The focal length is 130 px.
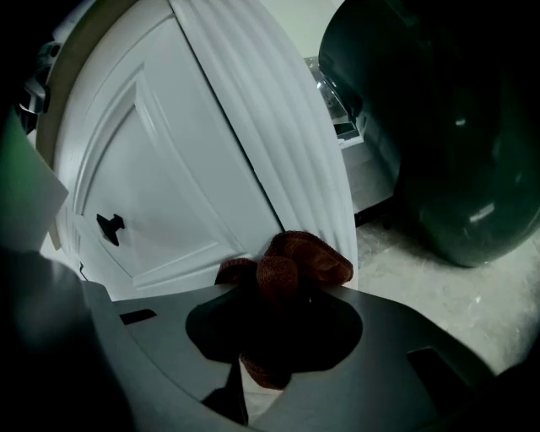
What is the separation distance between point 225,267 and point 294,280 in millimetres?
61

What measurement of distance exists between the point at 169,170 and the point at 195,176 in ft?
0.071

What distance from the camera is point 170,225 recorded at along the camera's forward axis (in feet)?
0.291

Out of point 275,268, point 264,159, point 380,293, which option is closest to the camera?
point 264,159

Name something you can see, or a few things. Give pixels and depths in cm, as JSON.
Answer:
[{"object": "bunched rust-brown cloth", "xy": [290, 263], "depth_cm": 8.9}]

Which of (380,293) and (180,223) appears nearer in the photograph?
(180,223)

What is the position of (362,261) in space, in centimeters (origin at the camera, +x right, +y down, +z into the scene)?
(40.7, 21.7, 49.5)

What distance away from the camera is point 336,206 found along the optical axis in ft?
0.256

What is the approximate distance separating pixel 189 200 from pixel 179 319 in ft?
0.227

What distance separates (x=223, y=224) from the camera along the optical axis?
85 mm

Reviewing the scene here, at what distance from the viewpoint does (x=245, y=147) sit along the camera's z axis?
0.061 metres

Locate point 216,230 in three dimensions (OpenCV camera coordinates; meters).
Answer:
(-0.042, 0.012, 0.089)

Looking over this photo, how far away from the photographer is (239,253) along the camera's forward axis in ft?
0.325

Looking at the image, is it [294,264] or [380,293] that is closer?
[294,264]

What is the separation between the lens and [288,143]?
2.39 inches

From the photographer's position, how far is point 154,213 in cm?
8.3

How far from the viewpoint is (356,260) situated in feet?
0.348

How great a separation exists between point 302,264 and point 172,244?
116mm
